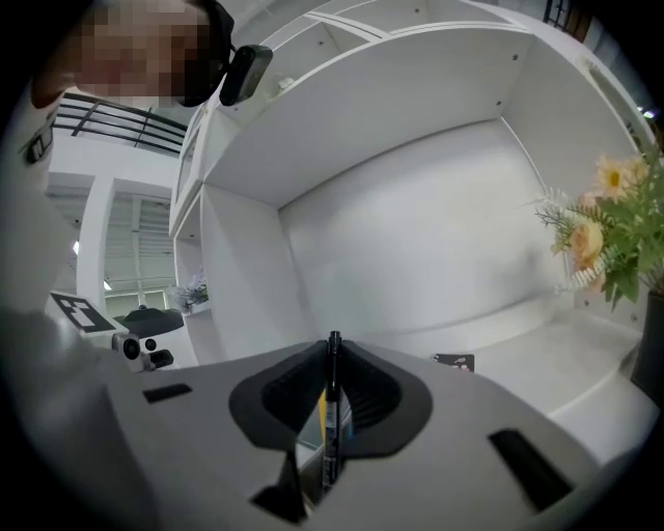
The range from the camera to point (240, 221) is 33.3 centimetres.
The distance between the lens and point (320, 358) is 9.8 centimetres.
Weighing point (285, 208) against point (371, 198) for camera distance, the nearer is point (371, 198).
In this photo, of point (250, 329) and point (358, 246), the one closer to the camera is point (250, 329).
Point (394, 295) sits 34.2 centimetres from the camera.
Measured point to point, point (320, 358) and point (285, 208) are 47.7 centimetres apart.
